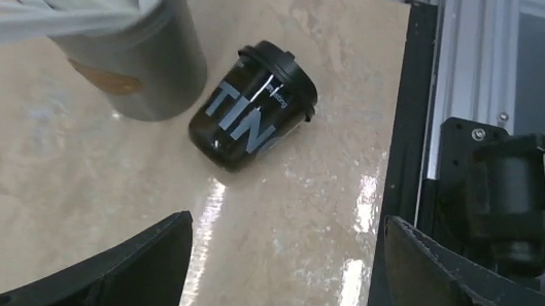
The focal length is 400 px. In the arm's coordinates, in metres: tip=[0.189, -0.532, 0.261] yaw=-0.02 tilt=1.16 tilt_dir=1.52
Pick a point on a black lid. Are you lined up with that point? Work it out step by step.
Black lid: at (279, 61)
Spot straight below the gripper: (281, 262)
Error right in the image ≈ -0.004 m
Error up in the image ≈ 0.152 m
Image right, in the arm's axes = (cos(yaw), sin(yaw)) = (cos(-0.02), sin(-0.02)) = (1.000, -0.020)
Image up, in the arm's axes = (-sin(yaw), cos(yaw)) = (0.020, 1.000)
Move = error right × image right + error up × image up = -0.004 × (1.000, -0.020) + 0.152 × (0.020, 1.000) = (-0.001, 0.152) m
Goal = tip + move = (0.189, -0.532) + (-0.001, 0.152) = (0.188, -0.380) m
Distance to move = √((-0.001)² + 0.152²) = 0.152 m
Lined up (within 0.02 m)? 0.152 ≥ 0.02, so no
